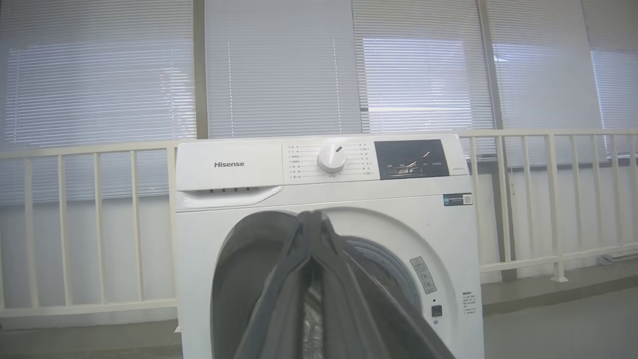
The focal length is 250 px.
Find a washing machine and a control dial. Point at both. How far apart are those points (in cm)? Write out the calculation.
Washing machine: at (386, 182), depth ≈ 48.8 cm
Control dial: at (331, 160), depth ≈ 47.0 cm
Gap across the image ≈ 11.8 cm
Depth gap = 48.8 - 47.0 = 1.8 cm
Straight-line distance = sqrt(gap across the image^2 + depth gap^2) = sqrt(11.8^2 + 1.8^2) = 11.9 cm
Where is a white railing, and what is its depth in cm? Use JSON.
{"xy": [526, 212], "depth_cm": 131.2}
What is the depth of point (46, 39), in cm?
111.2
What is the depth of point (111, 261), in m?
1.10
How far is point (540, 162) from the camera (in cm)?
130.2
